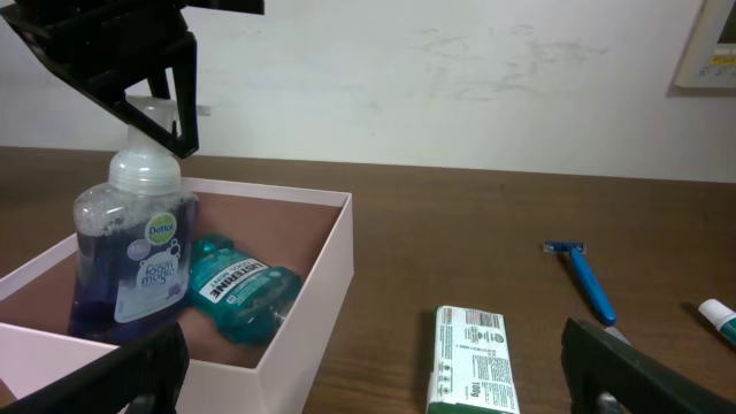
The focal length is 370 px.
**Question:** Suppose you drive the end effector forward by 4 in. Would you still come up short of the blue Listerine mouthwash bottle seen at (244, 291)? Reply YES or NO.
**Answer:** YES

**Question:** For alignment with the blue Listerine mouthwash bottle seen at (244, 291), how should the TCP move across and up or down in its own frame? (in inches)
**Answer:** 3.9 in left, 4.7 in down

